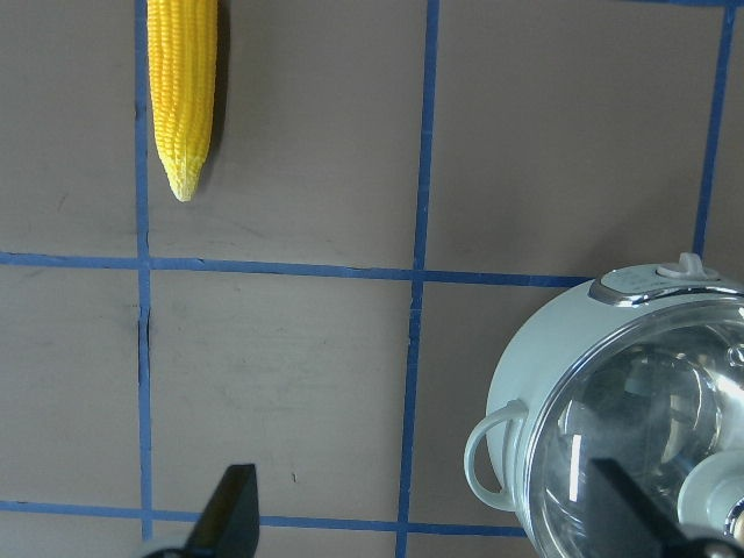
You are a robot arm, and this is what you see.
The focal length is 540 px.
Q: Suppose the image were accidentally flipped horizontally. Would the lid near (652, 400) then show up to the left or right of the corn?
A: left
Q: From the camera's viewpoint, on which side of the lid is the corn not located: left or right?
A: right
